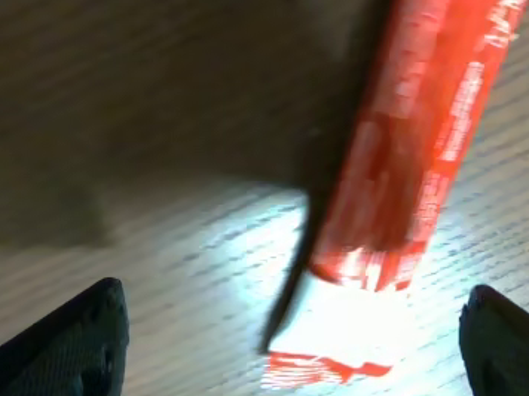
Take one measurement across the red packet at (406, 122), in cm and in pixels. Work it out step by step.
True size ≈ 2.5 cm
Opposite edges: (362, 106), (465, 144)
Size in the image = √((465 - 362)² + (144 - 106)²) = 110 px
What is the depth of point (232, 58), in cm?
10.2
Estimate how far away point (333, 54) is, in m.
0.105
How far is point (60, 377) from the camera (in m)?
0.071
